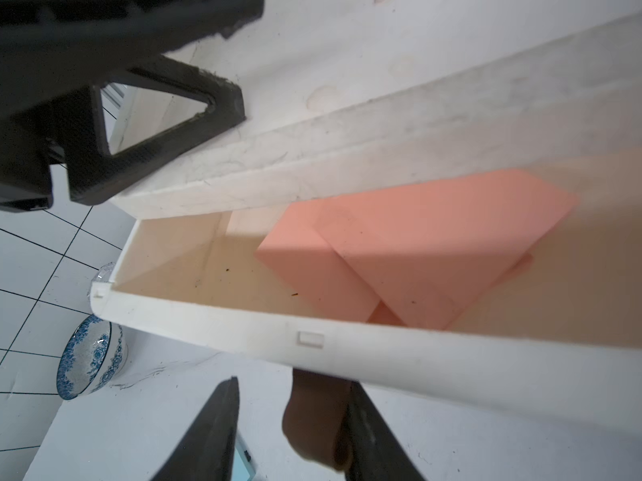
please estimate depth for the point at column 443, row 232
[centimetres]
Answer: 11.3 centimeters
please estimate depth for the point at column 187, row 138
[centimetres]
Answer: 11.5 centimeters
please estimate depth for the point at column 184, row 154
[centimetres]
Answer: 11.8 centimeters
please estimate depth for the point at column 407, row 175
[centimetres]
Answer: 9.5 centimeters
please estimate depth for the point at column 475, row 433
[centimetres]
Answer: 23.4 centimeters
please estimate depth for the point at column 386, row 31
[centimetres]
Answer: 11.3 centimeters
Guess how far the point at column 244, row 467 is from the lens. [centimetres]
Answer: 27.0 centimeters
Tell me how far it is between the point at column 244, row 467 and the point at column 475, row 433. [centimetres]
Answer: 21.9 centimeters
